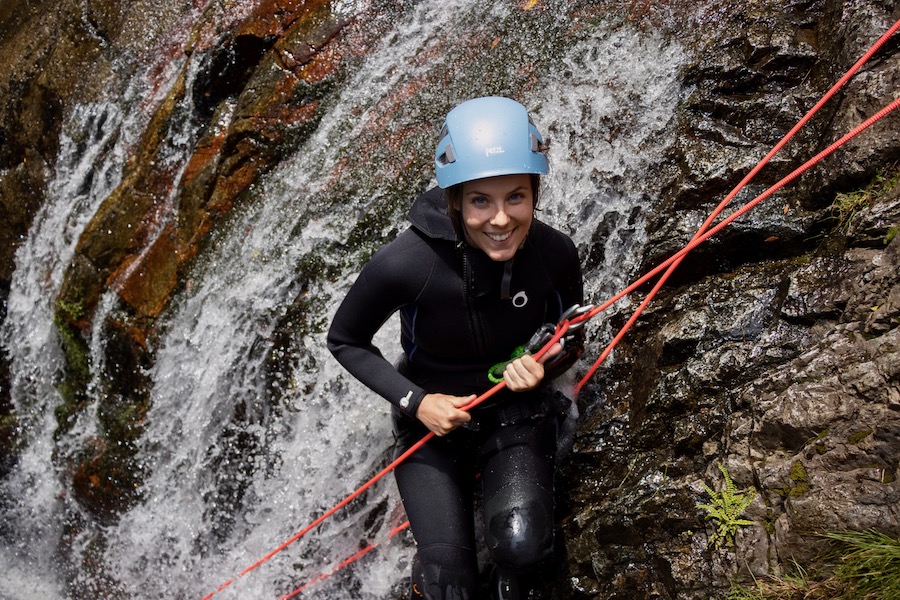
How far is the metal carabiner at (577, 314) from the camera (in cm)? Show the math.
Opposite edges: (567, 331), (594, 305)
Physical size ≈ 14.9 cm
Size in the image = √((594 − 567)² + (331 − 305)²) = 37 px
Focal length ≈ 720 px
Depth = focal length × physical size / size in the image = 720 × 14.9 / 37 = 289.9 cm
